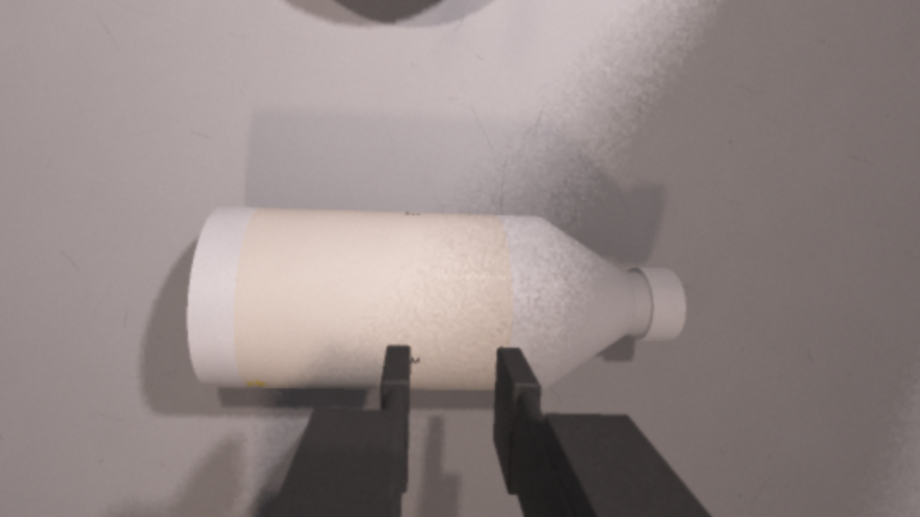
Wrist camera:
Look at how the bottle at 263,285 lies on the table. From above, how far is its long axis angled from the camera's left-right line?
3 degrees
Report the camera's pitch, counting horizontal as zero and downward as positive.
73 degrees
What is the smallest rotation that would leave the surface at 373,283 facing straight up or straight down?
26 degrees
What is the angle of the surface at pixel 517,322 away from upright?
84 degrees
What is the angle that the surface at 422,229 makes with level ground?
67 degrees
